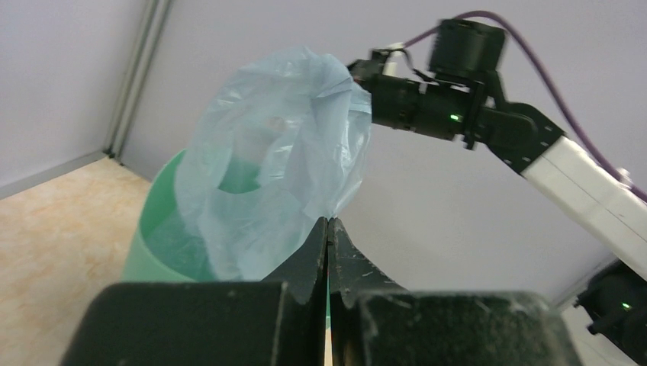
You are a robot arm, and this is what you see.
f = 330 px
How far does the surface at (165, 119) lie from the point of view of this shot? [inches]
27.4 inches
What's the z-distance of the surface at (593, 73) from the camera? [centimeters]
55.6 centimeters
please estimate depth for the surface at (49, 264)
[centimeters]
44.6 centimeters
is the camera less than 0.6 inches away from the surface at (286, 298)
No
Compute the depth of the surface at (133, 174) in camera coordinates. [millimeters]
676 millimeters
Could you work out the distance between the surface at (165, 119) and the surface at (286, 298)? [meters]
0.757 meters
